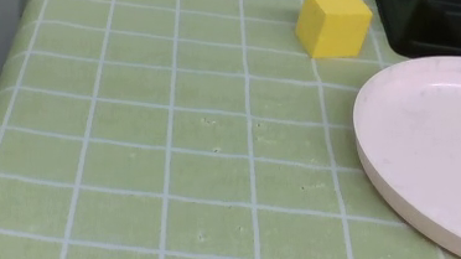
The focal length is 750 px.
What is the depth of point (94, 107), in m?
0.48
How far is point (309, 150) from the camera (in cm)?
45.9
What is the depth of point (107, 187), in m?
0.42
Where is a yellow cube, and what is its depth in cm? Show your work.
Location: (335, 17)
Endpoints: (298, 22), (369, 22)
Size in the image = 369 − 298 = 71 px
Actual size ≈ 5.2 cm
Distance from the camera = focal length × actual size ÷ size in the image = 750 × 5.2 ÷ 71 = 54.9 cm
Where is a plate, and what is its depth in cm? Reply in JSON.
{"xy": [447, 125], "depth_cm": 48.8}
